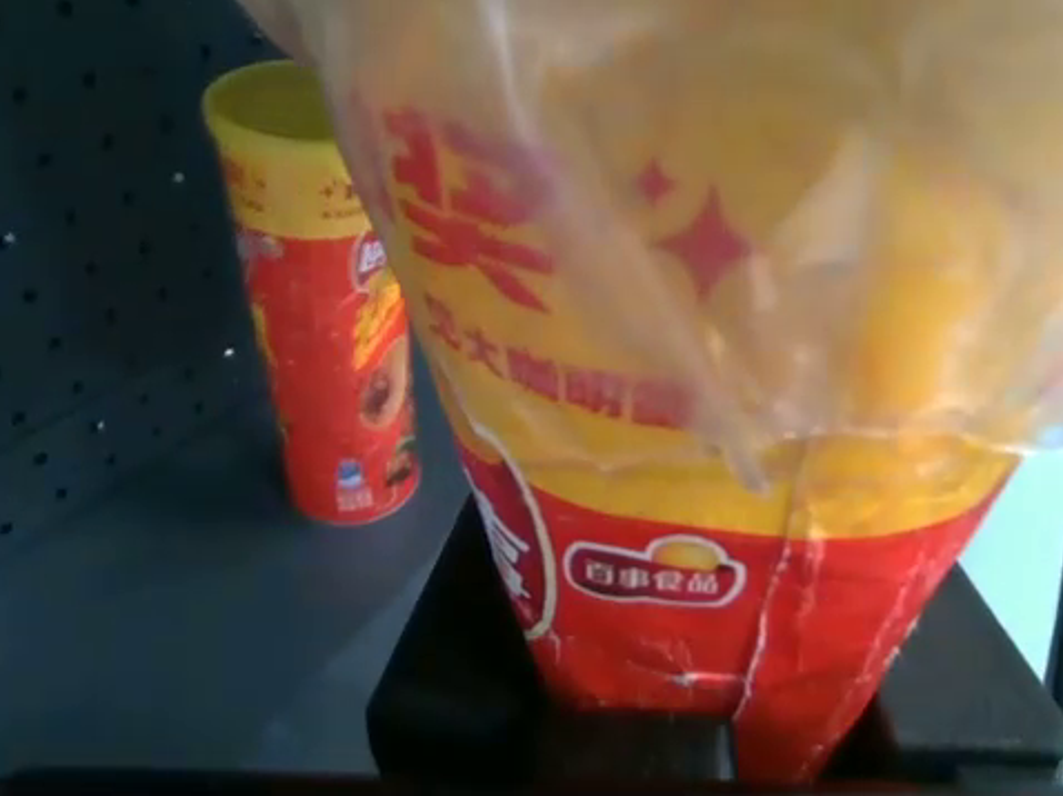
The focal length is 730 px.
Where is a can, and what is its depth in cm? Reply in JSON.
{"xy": [325, 294], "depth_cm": 28.2}
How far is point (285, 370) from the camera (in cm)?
31.0
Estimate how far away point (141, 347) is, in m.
0.339
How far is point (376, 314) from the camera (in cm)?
30.0
